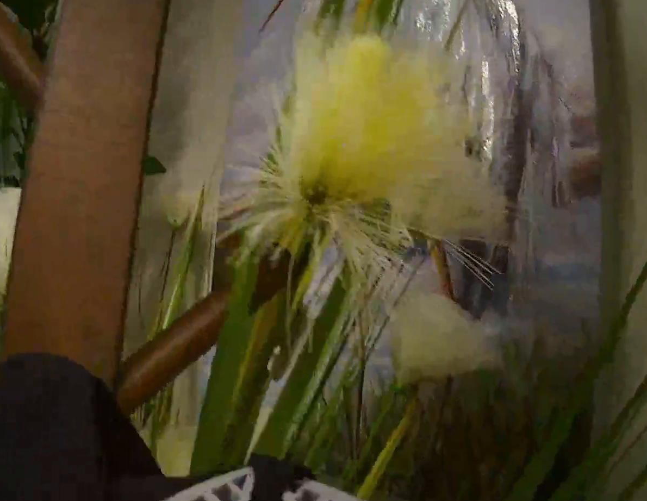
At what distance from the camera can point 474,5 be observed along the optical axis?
0.698 m

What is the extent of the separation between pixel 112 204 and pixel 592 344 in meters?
0.450

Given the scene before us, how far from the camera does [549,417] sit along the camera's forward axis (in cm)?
51.1

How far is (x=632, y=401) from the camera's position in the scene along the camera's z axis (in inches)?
18.12

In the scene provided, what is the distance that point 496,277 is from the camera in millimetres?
594

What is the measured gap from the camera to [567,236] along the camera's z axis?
0.548m

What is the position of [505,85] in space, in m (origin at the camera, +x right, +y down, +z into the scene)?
(0.212, -0.195, 0.640)

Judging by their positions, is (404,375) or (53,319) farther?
(404,375)

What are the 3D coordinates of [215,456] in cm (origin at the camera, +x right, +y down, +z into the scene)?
(-6.7, 12.9, 31.7)

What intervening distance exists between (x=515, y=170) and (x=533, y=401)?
252 mm

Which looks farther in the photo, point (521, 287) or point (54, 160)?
point (521, 287)

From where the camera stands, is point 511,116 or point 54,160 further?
point 511,116

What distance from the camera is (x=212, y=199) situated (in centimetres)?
108.9

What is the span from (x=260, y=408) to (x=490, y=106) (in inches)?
18.67

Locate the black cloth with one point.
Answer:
[3,474]

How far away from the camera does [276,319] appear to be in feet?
1.078

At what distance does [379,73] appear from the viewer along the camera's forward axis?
8.50 inches

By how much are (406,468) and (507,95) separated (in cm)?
45.4
